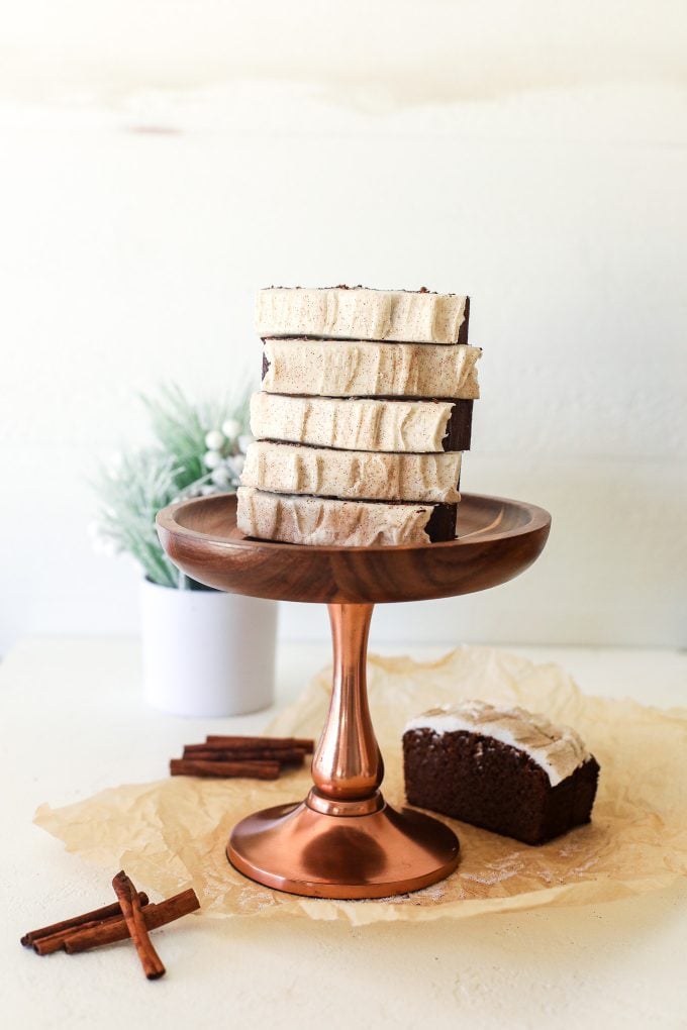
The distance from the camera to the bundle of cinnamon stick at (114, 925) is 91cm.
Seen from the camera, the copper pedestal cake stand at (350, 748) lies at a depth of 102cm.
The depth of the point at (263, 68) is 138cm.
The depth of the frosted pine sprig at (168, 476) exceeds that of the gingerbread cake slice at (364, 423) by 33cm.
